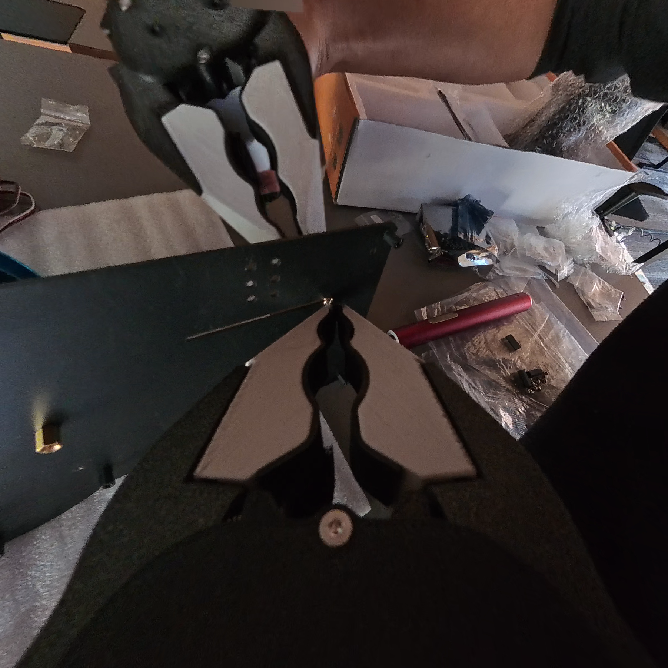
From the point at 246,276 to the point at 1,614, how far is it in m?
0.194

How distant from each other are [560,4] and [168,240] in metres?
0.339

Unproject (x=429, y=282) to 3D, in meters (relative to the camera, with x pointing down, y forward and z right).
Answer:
(-0.053, 0.299, 0.098)

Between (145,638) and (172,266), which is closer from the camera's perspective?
(145,638)

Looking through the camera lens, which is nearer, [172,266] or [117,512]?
[117,512]

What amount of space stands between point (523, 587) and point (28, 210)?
1.162 ft

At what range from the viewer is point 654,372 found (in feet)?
0.431

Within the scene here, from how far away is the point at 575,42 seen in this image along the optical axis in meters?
0.217

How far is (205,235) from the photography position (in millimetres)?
266

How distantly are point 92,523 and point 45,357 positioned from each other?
0.120 metres

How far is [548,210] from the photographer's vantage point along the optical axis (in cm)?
36.0

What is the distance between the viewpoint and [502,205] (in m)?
0.346

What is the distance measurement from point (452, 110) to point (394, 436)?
38.3cm

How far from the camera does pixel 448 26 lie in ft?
0.687

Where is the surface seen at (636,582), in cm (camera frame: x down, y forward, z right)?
(12.3, 14.5, 15.1)

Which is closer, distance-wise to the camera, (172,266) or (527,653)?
(527,653)

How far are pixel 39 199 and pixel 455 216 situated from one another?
14.92 inches

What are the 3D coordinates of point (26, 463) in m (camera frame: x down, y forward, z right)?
(0.052, 0.123, -0.123)

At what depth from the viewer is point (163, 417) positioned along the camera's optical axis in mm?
149

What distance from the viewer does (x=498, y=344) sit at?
0.913 ft

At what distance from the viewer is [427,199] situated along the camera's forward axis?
12.88 inches
